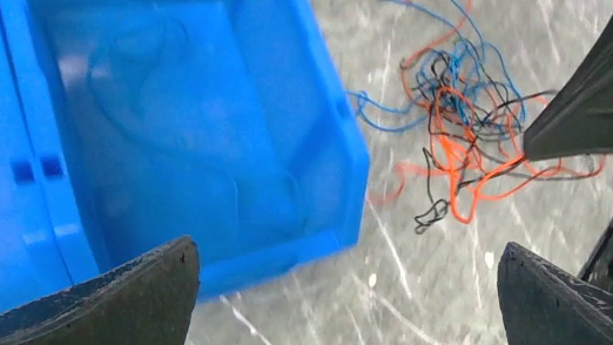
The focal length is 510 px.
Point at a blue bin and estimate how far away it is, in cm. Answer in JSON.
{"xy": [192, 123], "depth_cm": 35.9}
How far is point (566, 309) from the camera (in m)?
0.096
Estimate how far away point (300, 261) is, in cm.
30.2
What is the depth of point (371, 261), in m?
0.379
